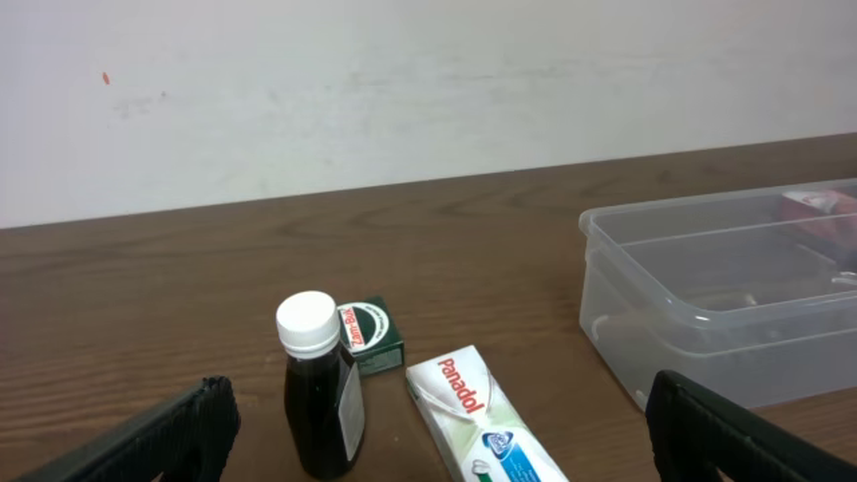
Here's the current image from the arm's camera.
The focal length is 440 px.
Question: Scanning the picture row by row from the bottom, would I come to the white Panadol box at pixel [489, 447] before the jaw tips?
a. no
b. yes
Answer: b

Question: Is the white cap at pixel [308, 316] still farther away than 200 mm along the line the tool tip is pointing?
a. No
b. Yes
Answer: a

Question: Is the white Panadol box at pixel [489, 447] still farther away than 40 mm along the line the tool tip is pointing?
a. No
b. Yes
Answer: b

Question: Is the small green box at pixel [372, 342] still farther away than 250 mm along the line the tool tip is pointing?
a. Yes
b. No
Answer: b

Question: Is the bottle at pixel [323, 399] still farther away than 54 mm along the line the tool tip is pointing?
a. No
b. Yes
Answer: b

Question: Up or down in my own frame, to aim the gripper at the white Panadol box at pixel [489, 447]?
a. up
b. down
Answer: b

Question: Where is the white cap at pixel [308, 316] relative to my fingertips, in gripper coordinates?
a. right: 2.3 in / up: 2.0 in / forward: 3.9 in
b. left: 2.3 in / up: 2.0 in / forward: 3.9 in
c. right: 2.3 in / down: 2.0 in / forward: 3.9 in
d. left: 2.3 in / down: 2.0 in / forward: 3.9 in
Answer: d

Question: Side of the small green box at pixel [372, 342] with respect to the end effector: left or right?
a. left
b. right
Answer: a

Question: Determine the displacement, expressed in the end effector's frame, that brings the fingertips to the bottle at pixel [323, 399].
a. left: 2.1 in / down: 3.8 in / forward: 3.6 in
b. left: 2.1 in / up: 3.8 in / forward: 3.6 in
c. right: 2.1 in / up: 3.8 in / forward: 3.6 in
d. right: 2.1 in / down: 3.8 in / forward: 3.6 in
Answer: a

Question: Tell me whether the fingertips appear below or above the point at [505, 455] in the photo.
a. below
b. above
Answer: b

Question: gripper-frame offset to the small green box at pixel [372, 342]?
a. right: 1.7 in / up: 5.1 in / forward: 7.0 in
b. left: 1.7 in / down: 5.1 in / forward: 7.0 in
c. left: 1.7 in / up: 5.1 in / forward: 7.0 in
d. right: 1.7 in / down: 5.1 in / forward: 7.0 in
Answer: b

